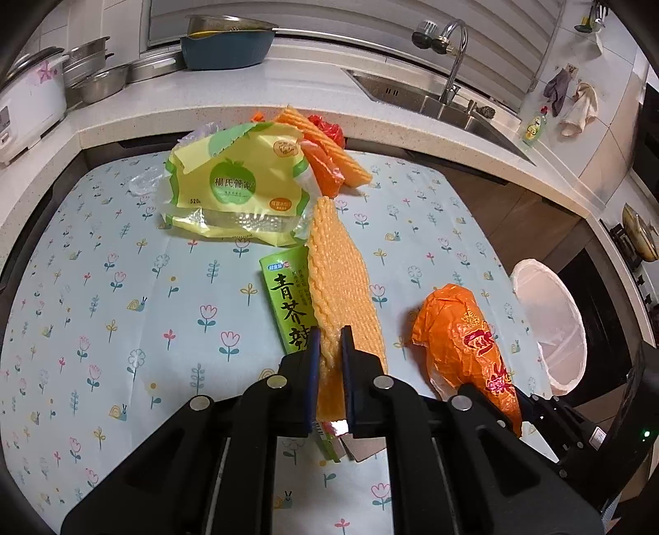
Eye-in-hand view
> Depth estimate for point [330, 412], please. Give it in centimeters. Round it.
11
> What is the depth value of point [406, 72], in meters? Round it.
0.70
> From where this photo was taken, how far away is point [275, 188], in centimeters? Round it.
22
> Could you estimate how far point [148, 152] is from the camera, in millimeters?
314
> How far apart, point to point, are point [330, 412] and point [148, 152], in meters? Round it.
0.45
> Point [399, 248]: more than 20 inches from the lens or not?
No
